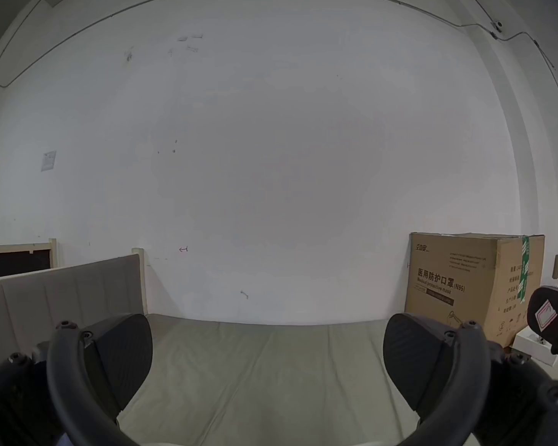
[request] dist the spot at (401, 56) to the spot at (92, 264)? (in inches) Return JSON.
[reply] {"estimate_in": 86.1}
[request] dist the spot at (400, 148) to the spot at (211, 241)? (in inches) Return JSON.
[reply] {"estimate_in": 47.0}
[request] dist the spot at (413, 287) to the spot at (201, 134)? (in inches) Return JSON.
[reply] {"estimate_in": 57.6}
[request] please estimate depth for the spot at (92, 264)
(in inches) Return JSON.
[reply] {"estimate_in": 26.1}
[request] Distance from camera to the spot at (400, 148): does it exceed 19 in? Return JSON.
[reply] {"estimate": true}
[request] Less than 90 in from the camera: is that where the spot at (201, 134) is? Return JSON.
[reply] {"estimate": true}
[request] Say the depth of the spot at (128, 148). (in inches) Return JSON.
[reply] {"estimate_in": 42.2}
